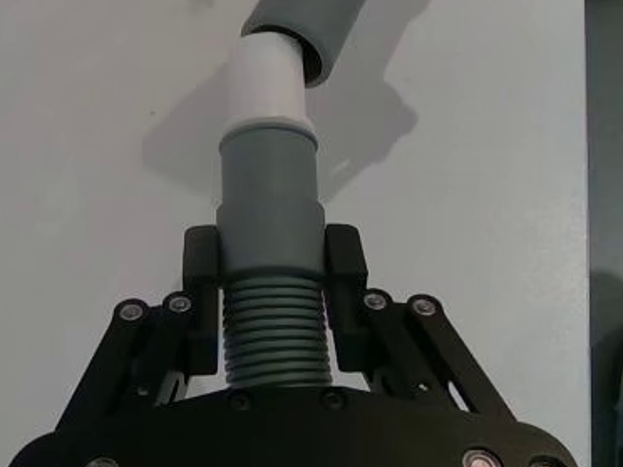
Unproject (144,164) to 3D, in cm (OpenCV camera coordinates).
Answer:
(-8.7, -3.6, 33.6)

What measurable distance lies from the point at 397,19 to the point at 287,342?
23.0cm

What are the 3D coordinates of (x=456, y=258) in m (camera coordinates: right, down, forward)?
(0.060, 0.010, 0.285)

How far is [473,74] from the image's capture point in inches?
12.39

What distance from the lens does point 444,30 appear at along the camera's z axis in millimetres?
327

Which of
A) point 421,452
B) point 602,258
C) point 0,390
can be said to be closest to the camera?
point 421,452

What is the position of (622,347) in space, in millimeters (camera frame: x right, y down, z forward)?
(384, 139, 871)

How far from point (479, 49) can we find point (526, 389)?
0.16 metres

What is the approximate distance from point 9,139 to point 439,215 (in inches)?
9.32

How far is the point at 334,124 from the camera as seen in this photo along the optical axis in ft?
1.05

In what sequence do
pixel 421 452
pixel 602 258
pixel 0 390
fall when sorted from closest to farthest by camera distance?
1. pixel 421 452
2. pixel 0 390
3. pixel 602 258

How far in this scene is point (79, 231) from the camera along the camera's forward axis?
32.1 centimetres

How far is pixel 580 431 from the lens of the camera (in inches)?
9.93

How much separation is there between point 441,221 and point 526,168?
0.04 metres

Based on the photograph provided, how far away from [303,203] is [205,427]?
6.7 centimetres

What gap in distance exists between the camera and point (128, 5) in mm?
391

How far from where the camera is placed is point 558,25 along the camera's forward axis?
315 millimetres

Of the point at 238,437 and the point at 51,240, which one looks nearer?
the point at 238,437

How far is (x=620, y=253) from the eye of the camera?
92.4 centimetres

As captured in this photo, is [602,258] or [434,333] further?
[602,258]

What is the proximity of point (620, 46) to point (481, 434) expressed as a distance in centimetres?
110.9

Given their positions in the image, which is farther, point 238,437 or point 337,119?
point 337,119

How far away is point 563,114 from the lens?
29.8 centimetres
